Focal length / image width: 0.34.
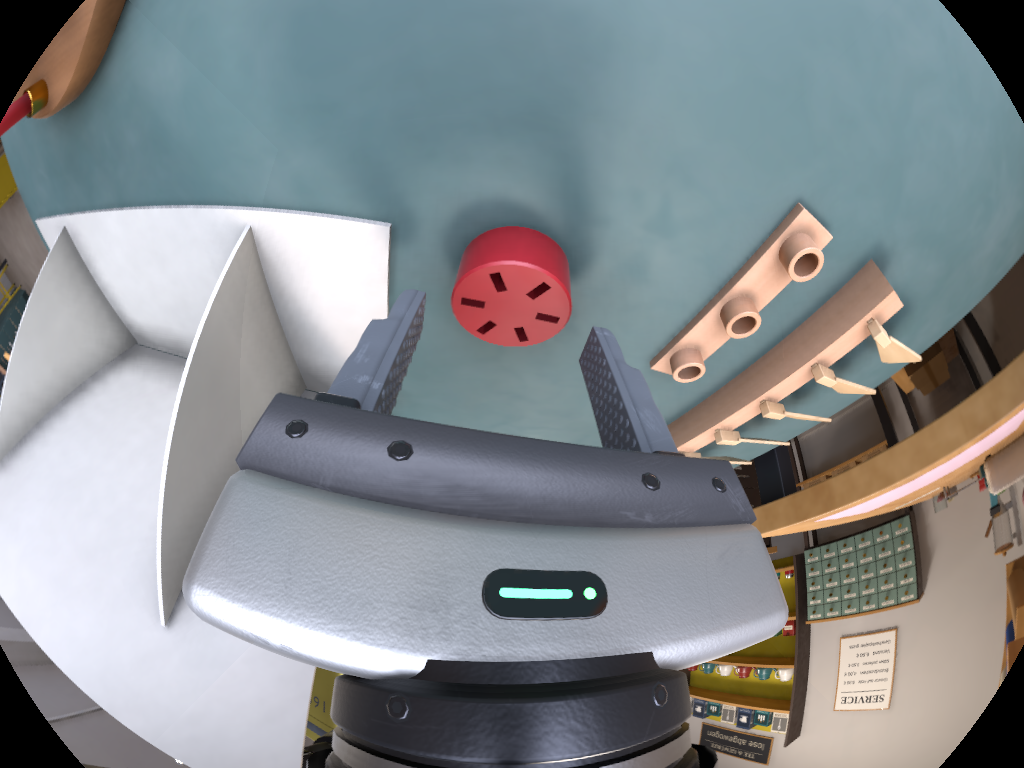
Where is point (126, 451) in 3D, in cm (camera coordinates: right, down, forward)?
(-28.6, 5.0, 13.7)

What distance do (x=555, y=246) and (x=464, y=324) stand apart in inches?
2.19

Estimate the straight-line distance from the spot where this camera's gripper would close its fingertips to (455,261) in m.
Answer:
0.045

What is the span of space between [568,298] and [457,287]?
0.047m

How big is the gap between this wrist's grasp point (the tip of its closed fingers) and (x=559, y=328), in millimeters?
26

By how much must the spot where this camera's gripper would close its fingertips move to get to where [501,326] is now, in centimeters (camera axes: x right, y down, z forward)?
(-0.3, -0.2, 1.0)

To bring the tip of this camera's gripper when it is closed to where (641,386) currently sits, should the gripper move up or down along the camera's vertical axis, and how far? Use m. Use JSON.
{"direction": "down", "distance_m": 0.026}

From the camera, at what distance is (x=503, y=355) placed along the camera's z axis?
22.6 cm

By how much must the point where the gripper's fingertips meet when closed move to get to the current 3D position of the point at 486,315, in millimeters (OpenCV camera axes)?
(-9, -6, 4)

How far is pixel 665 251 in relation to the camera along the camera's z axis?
0.146m

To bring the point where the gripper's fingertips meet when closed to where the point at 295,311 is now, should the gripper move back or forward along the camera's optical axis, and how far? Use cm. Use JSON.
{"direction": "forward", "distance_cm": 4.1}

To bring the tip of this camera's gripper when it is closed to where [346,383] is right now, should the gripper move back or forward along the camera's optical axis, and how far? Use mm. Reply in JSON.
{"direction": "back", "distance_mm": 65}

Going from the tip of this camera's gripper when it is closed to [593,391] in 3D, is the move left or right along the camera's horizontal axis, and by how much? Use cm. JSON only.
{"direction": "right", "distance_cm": 3.5}

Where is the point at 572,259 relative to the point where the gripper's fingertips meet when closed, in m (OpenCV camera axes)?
(0.031, -0.035, 0.006)

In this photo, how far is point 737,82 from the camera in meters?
0.071

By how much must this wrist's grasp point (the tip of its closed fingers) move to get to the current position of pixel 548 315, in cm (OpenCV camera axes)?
(1.9, -0.7, 0.7)

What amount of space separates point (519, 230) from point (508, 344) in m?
0.057

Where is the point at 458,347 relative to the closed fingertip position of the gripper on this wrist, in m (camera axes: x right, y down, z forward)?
(-0.033, 0.001, 0.071)

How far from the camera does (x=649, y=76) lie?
8.0 centimetres

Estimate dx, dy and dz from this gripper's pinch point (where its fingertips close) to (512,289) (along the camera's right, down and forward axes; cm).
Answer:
(0.2, -1.4, -1.1)
